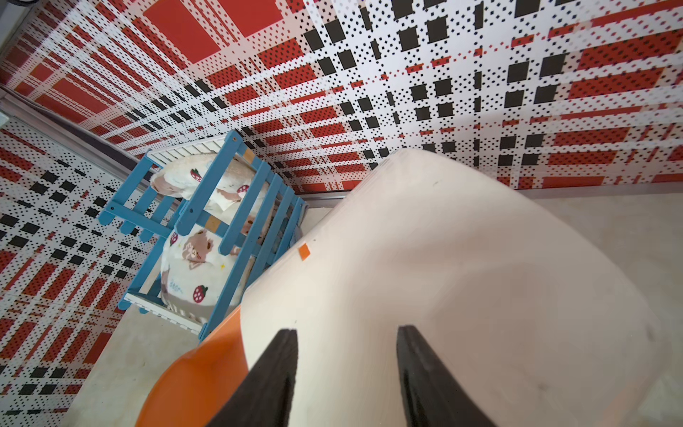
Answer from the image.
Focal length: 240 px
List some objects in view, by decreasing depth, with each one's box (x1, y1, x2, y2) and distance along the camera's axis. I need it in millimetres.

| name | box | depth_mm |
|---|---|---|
| blue wooden crate | [99, 131, 306, 341] | 464 |
| strawberry print fabric bag | [150, 153, 269, 211] | 452 |
| strawberry print fabric bag | [161, 225, 254, 323] | 444 |

